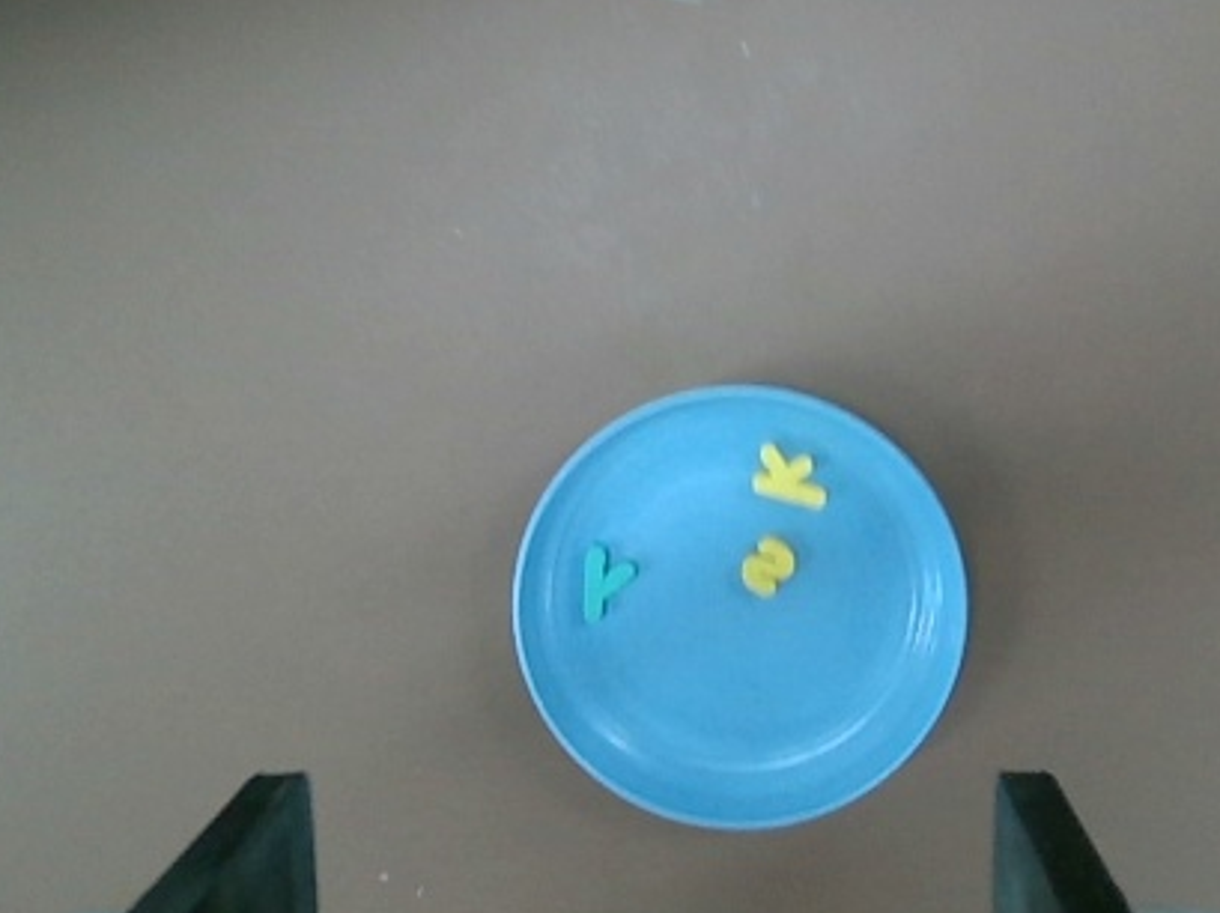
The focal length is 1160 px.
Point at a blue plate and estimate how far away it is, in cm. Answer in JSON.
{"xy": [726, 705], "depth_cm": 52.4}
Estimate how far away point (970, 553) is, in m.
0.525
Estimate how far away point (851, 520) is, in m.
0.516
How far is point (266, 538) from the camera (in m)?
0.528
